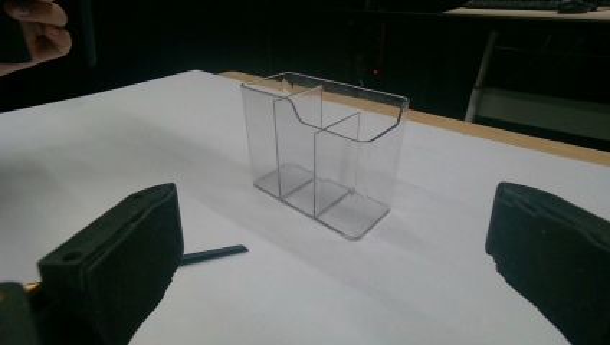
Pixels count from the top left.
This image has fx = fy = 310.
<question>Can the hand, opened 27 cm, get around the organizer near x=346, y=189? (Y/N)</question>
<answer>Y</answer>
